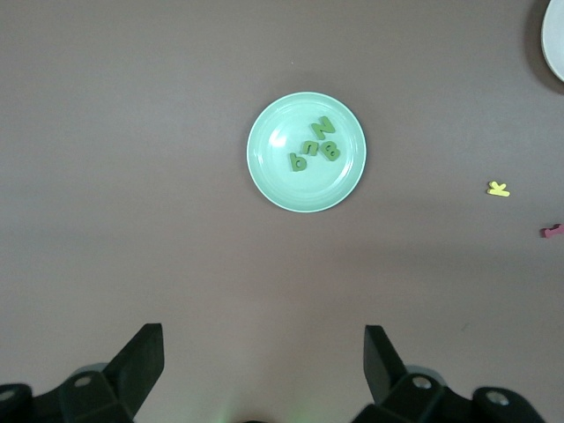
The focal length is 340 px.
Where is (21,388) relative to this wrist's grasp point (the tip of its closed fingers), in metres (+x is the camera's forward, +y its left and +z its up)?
(-0.063, 0.068, 0.011)

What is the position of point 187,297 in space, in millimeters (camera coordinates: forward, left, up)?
(658, 188, -158)

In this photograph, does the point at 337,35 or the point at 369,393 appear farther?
the point at 369,393

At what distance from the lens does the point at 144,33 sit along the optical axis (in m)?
0.58

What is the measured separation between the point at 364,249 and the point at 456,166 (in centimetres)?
21.3

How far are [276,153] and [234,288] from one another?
26.4 cm

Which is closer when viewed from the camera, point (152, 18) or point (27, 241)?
point (152, 18)

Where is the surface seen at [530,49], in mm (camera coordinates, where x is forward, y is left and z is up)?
(545, -395, 266)

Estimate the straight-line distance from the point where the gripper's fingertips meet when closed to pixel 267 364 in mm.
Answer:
557

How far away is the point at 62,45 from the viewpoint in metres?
0.59

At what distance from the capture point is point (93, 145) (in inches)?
24.36

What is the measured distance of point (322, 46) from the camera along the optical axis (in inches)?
22.25

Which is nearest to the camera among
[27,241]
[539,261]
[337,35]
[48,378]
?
[337,35]

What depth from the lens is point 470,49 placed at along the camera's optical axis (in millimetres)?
551

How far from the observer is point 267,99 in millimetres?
586

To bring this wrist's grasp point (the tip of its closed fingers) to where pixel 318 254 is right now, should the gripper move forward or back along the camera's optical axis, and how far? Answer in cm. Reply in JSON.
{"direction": "forward", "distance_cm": 46.2}

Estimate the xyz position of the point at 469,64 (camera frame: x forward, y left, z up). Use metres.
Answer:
(0.555, -0.302, 0.247)

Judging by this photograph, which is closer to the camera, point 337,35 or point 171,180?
point 337,35

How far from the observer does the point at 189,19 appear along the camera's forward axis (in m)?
0.57

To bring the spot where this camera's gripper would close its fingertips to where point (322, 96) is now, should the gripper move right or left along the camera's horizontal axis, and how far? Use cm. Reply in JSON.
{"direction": "right", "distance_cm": 7.3}

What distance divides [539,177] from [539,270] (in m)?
0.17

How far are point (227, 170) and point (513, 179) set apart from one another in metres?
0.49

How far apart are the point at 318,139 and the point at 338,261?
0.726 ft

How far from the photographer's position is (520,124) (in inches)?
22.27

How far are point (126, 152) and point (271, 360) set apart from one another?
480 mm

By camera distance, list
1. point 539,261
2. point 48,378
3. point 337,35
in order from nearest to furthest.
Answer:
point 337,35, point 539,261, point 48,378

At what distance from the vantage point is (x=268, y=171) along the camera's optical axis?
59.8 centimetres
